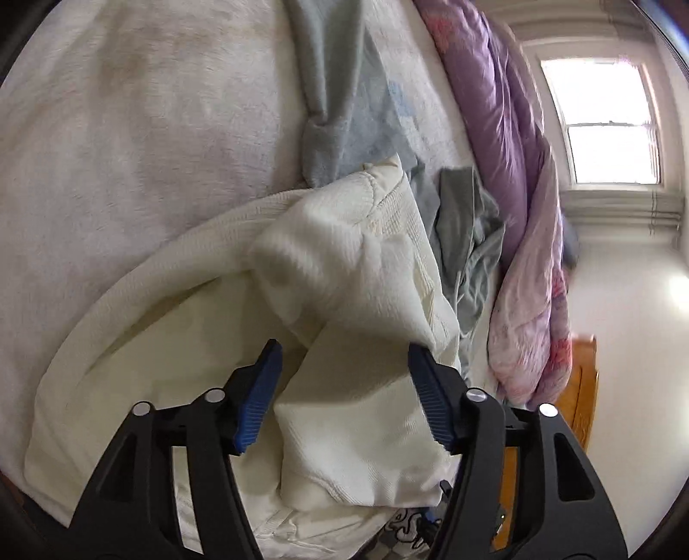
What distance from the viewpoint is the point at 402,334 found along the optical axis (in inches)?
4.67

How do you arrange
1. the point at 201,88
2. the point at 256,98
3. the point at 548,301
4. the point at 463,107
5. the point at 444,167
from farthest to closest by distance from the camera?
the point at 548,301, the point at 463,107, the point at 444,167, the point at 256,98, the point at 201,88

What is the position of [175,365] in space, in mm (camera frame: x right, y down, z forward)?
(-108, 57, 139)

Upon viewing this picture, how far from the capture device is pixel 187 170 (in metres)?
0.144

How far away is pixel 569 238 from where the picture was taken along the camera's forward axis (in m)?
1.883

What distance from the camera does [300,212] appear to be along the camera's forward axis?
0.119m

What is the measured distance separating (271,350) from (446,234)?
315 millimetres

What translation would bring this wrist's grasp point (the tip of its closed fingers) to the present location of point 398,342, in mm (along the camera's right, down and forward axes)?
(26, -4, -7)

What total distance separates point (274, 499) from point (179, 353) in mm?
177

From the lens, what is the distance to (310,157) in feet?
0.618

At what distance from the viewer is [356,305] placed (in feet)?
0.392

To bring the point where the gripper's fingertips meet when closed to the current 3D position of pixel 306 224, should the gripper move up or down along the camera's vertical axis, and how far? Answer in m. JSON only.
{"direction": "up", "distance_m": 0.059}

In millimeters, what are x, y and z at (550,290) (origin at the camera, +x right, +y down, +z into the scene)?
(698, 43, 696)

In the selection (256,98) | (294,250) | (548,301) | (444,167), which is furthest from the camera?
(548,301)

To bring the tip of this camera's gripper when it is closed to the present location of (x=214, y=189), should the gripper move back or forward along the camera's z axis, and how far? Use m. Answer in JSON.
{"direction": "forward", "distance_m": 0.028}

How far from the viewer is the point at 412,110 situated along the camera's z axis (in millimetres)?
318

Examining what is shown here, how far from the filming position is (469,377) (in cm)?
56.4

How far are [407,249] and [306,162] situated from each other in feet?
0.371

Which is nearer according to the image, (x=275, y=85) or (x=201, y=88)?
(x=201, y=88)

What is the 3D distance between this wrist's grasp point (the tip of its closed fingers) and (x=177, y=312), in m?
0.104

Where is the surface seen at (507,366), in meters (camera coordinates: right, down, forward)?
(0.502, 0.272, 0.668)

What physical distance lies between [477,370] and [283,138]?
0.679 metres

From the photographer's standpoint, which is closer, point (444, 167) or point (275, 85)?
point (275, 85)

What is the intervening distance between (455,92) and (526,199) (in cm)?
34.9

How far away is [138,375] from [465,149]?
617 millimetres

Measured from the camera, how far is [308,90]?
18.6 centimetres

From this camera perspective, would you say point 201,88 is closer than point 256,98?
Yes
